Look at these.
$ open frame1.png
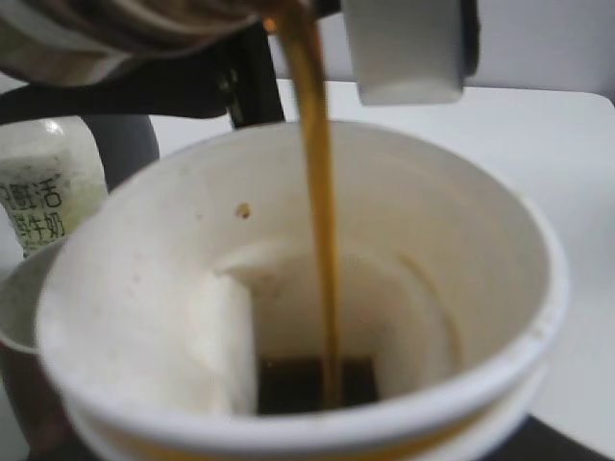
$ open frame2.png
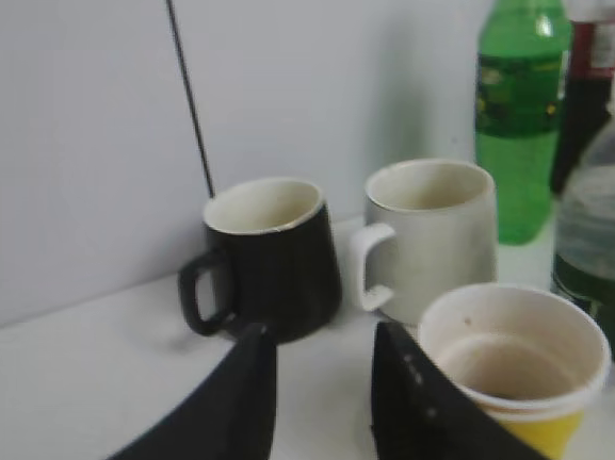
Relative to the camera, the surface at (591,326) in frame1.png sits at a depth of 11.4 in.
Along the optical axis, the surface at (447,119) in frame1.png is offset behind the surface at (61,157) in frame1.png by 10.7 in.
